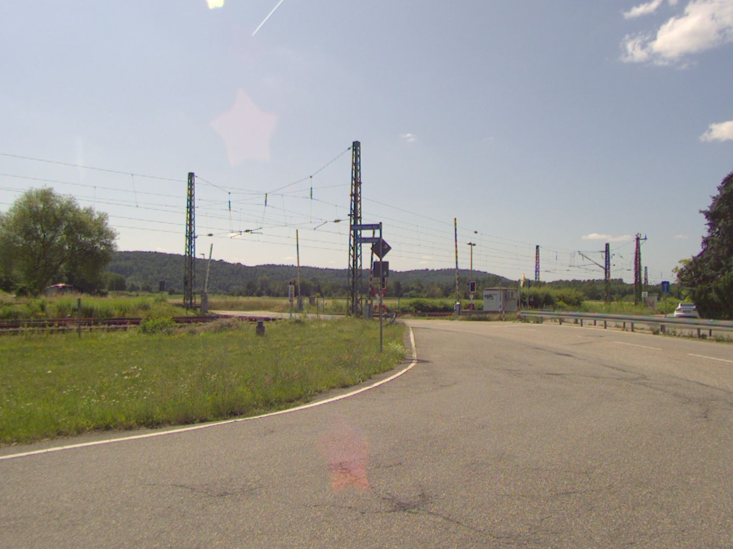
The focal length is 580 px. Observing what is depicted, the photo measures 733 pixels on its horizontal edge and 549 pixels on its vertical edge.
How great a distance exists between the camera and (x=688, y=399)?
29.7 feet

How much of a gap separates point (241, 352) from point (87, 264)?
54330mm

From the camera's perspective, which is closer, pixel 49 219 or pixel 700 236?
pixel 700 236

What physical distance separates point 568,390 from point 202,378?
18.8 feet

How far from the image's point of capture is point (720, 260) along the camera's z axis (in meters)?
38.1

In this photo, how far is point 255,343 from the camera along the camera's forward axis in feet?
62.6

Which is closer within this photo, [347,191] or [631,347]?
[631,347]

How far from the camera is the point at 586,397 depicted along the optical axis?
8.84 m

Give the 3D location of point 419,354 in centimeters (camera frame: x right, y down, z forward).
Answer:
(130, 193, 1473)

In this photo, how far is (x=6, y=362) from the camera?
12628 millimetres

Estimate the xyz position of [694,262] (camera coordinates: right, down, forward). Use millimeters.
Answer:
(20788, -726, 39104)

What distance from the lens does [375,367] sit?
12318 mm

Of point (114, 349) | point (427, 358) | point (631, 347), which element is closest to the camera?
point (427, 358)

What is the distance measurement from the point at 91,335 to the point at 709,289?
34950 millimetres

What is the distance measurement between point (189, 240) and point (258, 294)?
16.8 metres

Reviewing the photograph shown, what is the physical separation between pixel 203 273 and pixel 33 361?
34.4 metres

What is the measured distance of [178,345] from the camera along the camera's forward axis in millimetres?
17932

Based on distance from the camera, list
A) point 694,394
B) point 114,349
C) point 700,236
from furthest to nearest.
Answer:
1. point 700,236
2. point 114,349
3. point 694,394

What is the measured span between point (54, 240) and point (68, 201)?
449 centimetres

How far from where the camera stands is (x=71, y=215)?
6028 cm

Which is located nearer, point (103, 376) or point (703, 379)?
point (103, 376)

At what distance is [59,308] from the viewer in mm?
37642

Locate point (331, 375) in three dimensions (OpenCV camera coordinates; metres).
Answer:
(-0.64, 1.75, 10.54)
